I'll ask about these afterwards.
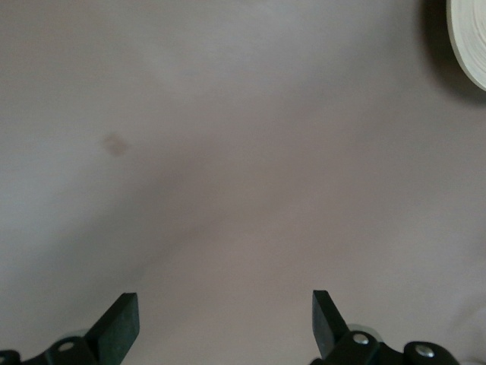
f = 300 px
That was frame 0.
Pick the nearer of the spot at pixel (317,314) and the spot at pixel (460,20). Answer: Looking at the spot at pixel (317,314) and the spot at pixel (460,20), the camera sits closer to the spot at pixel (317,314).
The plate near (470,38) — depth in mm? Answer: The plate near (470,38) lies at roughly 411 millimeters from the camera.
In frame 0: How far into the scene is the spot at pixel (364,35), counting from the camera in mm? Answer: From the lens, the spot at pixel (364,35) is about 406 millimeters away.
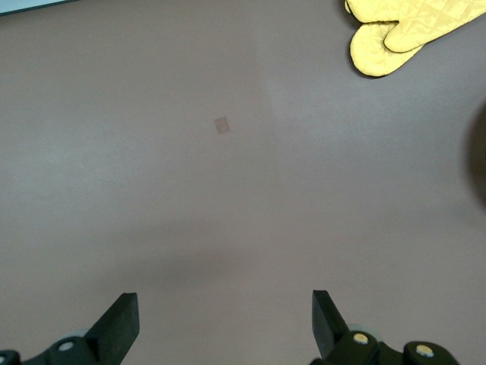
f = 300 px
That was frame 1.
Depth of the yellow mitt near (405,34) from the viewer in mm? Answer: Along the camera's viewing axis, the yellow mitt near (405,34) is 508 millimeters out.
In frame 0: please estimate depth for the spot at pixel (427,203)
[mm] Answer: The spot at pixel (427,203) is at a depth of 507 millimeters.
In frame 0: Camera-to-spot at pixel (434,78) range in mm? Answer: The spot at pixel (434,78) sits 442 millimeters from the camera.
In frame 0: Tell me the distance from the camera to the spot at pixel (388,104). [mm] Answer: The spot at pixel (388,104) appears at a camera distance of 441 millimeters.
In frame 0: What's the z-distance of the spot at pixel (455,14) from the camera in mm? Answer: The spot at pixel (455,14) has a depth from the camera of 387 millimeters.
